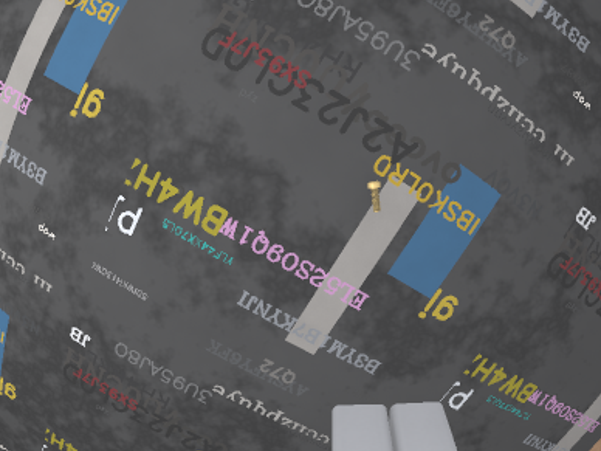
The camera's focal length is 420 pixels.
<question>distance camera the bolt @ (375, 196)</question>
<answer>30.6 cm</answer>
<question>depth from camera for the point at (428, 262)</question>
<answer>32.3 cm</answer>
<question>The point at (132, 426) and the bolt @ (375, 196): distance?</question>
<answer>33.2 cm</answer>
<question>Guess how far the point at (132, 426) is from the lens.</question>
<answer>37.6 cm</answer>
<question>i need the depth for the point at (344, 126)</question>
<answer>30.2 cm</answer>
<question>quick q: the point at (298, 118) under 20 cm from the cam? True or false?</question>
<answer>false</answer>
